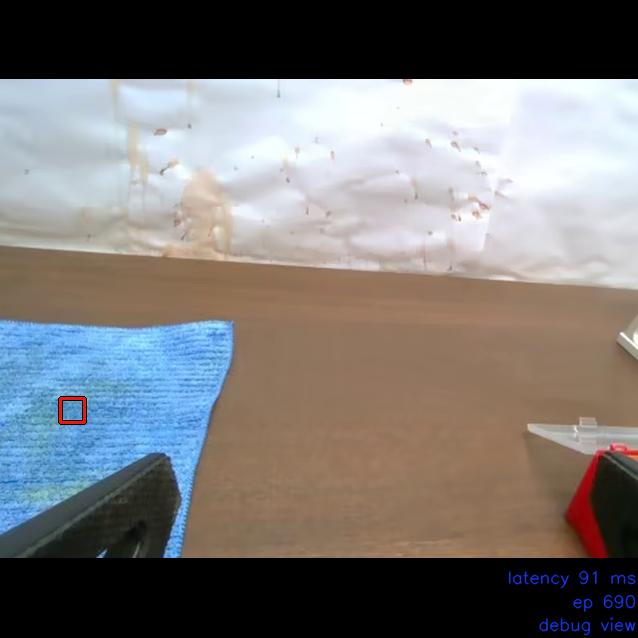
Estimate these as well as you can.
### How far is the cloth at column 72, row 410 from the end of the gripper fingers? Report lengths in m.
0.313 metres

